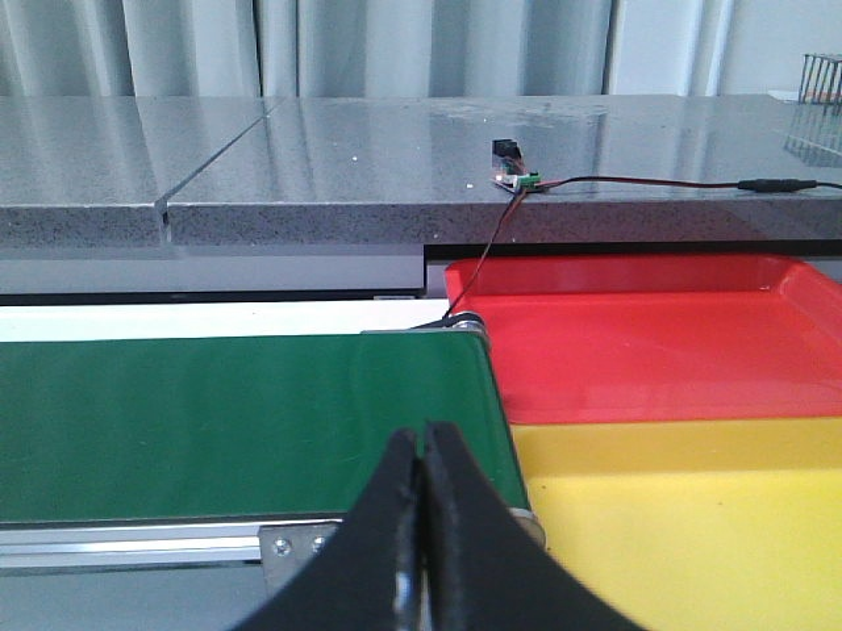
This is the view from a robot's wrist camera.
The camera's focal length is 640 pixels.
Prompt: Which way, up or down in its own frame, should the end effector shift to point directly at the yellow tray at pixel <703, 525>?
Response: down

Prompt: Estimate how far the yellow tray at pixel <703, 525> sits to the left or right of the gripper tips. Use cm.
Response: right 14.6 centimetres

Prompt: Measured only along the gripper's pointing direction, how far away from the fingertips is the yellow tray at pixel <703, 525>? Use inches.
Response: approximately 6.8 inches

